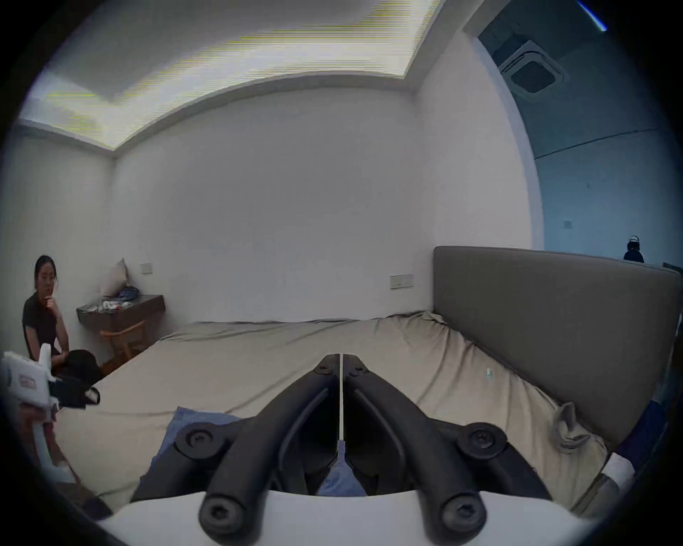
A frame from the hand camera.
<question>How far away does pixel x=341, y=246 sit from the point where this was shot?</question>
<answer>Close to 136.7cm.</answer>
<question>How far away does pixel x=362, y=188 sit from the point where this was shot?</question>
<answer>Close to 131.9cm.</answer>
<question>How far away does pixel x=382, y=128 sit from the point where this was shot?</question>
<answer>Close to 125.9cm.</answer>
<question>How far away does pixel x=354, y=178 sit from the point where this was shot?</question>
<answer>Close to 130.6cm.</answer>
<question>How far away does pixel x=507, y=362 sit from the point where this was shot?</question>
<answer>Close to 62.5cm.</answer>
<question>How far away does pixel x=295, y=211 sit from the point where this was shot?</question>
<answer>Close to 131.5cm.</answer>
